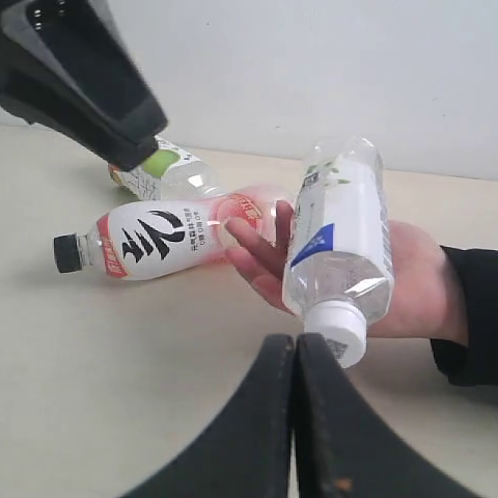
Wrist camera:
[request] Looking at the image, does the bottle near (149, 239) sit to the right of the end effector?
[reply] nope
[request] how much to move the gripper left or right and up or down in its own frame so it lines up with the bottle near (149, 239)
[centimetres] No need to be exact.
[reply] 11 centimetres to the left; 8 centimetres down
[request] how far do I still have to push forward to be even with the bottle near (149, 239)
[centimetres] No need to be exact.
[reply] roughly 29 centimetres
